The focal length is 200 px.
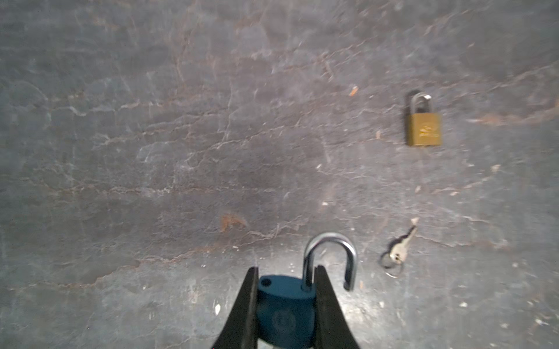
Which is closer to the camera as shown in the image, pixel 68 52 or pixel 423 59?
pixel 68 52

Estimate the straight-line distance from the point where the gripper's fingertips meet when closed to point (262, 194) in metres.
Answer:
0.067

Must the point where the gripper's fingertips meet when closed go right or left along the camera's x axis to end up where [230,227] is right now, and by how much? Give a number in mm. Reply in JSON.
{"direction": "left", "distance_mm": 39}

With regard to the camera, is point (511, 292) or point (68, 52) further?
point (511, 292)

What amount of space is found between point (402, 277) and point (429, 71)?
0.166m

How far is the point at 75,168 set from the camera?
14.0cm

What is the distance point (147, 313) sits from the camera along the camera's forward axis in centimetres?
13.9

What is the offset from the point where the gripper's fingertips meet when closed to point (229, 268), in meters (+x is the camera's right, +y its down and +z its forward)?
(-0.039, 0.019, 0.052)

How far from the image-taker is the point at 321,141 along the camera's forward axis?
0.520ft

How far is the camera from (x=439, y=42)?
0.174m

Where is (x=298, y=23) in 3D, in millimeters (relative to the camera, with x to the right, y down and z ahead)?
(13, -113, 163)

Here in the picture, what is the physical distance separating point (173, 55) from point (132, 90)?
40 millimetres

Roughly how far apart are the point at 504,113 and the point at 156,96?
299mm

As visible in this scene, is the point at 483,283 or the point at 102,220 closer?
the point at 102,220

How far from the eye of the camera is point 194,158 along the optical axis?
0.148 meters

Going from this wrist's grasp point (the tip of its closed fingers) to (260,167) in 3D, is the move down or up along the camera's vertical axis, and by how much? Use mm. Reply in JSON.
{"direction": "up", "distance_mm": 51}

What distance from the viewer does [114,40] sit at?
148 mm

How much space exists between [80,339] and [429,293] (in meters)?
0.260

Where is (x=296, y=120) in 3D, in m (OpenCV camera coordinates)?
(0.011, -0.036, 0.158)

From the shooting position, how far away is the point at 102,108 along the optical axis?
0.144 meters

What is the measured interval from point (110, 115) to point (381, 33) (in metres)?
0.227

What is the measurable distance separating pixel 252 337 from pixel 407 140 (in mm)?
171

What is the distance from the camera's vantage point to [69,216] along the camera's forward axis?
0.138 meters

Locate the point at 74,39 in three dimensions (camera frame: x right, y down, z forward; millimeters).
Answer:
(-156, -90, 145)

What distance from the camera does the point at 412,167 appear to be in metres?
0.165
